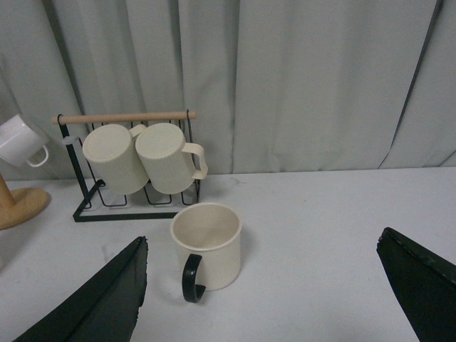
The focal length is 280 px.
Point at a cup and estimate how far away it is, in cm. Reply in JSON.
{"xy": [206, 228], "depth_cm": 43.7}
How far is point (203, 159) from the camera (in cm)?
45.1
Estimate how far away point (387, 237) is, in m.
0.09
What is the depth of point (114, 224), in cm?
51.2
